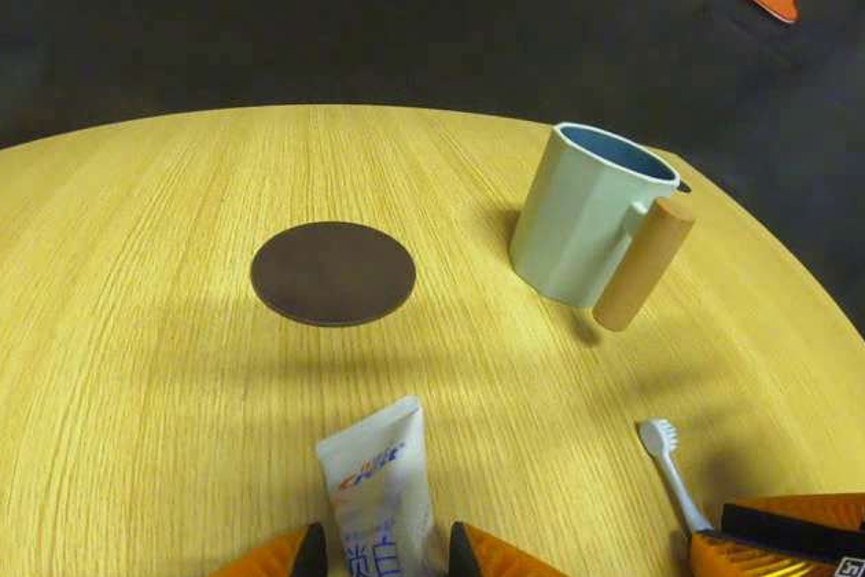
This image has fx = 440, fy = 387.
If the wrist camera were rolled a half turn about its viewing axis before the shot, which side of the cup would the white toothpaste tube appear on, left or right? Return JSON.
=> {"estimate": "right"}
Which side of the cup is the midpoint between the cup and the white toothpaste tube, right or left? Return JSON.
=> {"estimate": "left"}
